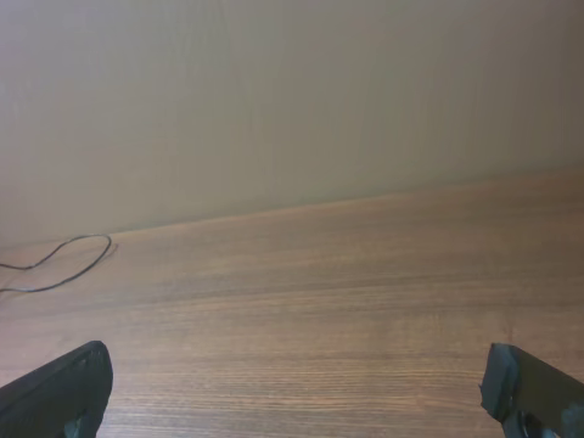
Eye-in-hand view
In this image, the depth of the spot at pixel x=268, y=117 is roughly 0.600 m.
The direct distance between the spot at pixel x=470, y=22 and the spot at pixel x=271, y=33 works out to 0.259 m.
From the lens, the spot at pixel x=533, y=207 is about 0.470 m away.
The spot at pixel x=271, y=33 has a depth from the camera of 0.542 m.
The straight-line distance between the spot at pixel x=91, y=219 and the spot at pixel x=268, y=117 is 0.413 m.
Going straight from the spot at pixel x=482, y=90 to the spot at pixel x=314, y=398 covers 0.452 m.
